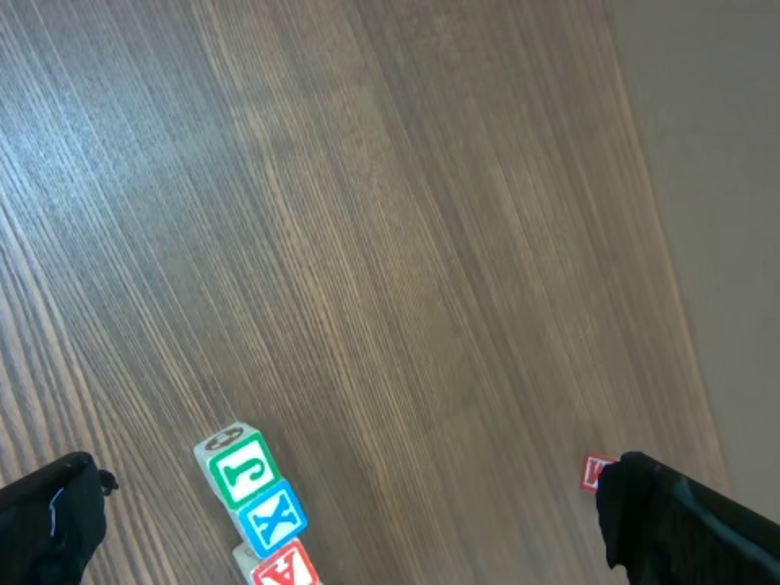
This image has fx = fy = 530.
Q1. how much left or right till im lined up with the green-faced cube at <234, 457>
No need to be exact.
A1. That's 6 cm left.

Q2. Tell me whether the jaws would still fall short of the green-faced cube at <234, 457> once pushed 9 cm along their axis.
A2. yep

